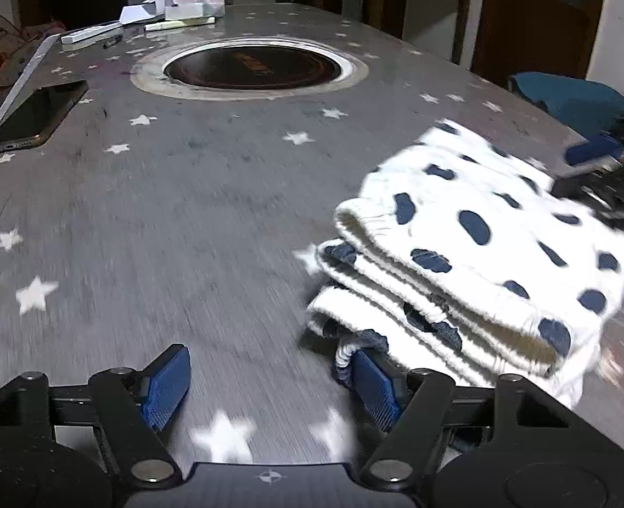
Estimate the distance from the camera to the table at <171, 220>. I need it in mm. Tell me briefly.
Somewhere near 239mm.

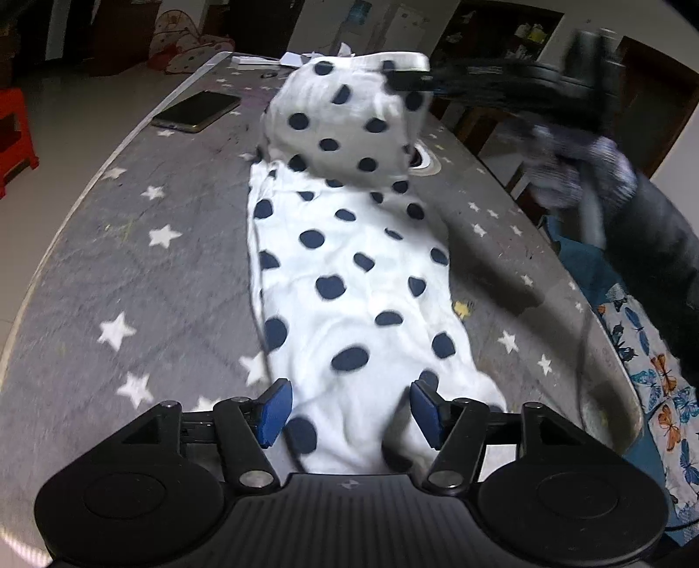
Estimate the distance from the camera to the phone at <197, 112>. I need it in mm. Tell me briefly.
Somewhere near 356mm.

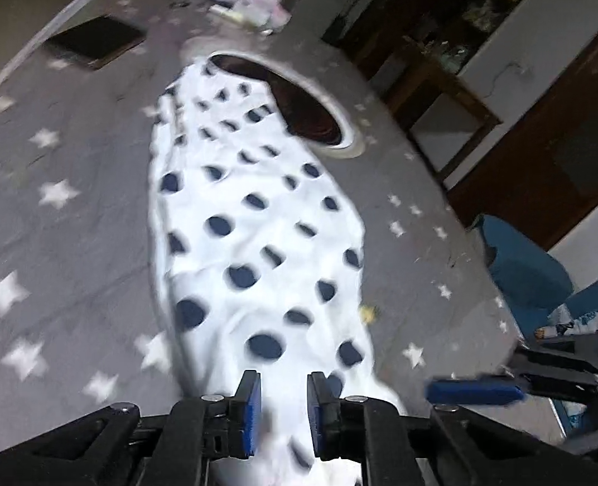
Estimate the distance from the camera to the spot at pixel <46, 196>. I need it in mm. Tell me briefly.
Somewhere near 244mm.

